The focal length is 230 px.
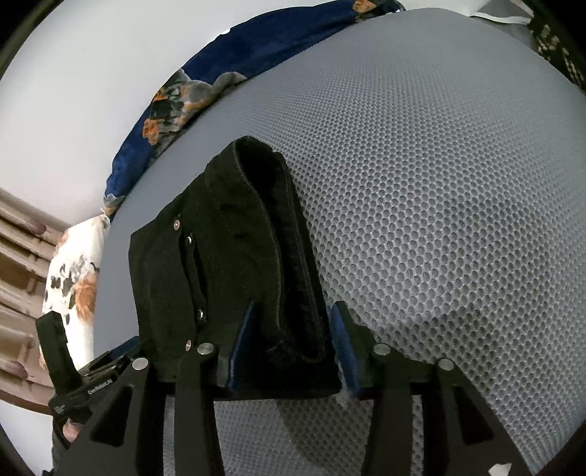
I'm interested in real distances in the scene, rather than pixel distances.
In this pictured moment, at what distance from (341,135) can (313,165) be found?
0.126ft

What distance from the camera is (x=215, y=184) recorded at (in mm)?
155

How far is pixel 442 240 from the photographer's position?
0.114 meters

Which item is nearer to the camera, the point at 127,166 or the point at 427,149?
the point at 427,149

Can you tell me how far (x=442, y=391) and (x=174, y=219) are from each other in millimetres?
230

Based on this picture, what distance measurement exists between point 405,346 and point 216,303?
127 mm

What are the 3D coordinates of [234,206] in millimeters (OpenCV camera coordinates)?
(-39, -28, 149)

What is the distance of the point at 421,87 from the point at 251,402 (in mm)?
316

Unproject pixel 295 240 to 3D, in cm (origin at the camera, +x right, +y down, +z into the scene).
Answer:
(0.2, -0.5, 14.1)

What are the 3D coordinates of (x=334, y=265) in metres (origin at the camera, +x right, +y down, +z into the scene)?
(0.028, 0.011, 0.147)

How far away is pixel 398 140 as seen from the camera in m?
0.150

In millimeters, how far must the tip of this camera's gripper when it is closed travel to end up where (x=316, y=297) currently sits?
16

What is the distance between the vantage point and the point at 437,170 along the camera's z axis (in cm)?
12.7

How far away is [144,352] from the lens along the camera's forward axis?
0.651ft

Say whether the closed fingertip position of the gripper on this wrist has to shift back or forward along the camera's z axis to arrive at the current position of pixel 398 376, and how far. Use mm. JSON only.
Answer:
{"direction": "back", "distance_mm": 69}

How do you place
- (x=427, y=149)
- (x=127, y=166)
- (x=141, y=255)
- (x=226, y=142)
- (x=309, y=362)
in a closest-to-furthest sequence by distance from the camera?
(x=309, y=362), (x=427, y=149), (x=141, y=255), (x=226, y=142), (x=127, y=166)

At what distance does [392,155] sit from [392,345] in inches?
5.21

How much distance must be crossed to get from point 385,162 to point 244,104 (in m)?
0.279

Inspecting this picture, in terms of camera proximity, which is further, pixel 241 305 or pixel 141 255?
pixel 141 255

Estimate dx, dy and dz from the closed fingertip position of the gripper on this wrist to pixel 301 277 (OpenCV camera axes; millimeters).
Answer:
(5, -19, 3)

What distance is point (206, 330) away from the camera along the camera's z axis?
0.155m

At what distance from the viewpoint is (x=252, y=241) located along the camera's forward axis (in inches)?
5.55

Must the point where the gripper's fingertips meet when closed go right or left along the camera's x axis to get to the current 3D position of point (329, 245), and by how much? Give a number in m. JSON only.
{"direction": "right", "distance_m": 0.025}

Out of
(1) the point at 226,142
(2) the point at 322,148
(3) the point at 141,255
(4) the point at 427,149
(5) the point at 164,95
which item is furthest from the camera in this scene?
(5) the point at 164,95

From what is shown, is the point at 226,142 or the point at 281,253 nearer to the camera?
the point at 281,253

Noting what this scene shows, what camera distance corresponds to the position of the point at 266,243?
0.441 feet

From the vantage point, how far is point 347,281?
0.139 meters
